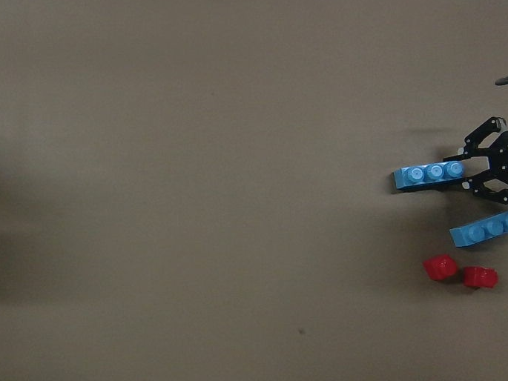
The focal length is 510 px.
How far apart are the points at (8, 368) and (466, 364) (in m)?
0.743
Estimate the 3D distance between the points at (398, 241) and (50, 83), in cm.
65.3
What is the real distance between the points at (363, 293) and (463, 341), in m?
0.181
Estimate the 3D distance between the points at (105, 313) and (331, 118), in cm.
50.7
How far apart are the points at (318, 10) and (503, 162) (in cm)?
39.5
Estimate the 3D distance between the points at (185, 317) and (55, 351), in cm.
22.1
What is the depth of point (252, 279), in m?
0.845
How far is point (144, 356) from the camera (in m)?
0.829
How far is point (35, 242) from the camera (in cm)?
84.9
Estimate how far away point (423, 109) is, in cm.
87.7
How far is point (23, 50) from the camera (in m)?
0.888
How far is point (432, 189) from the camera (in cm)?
85.3
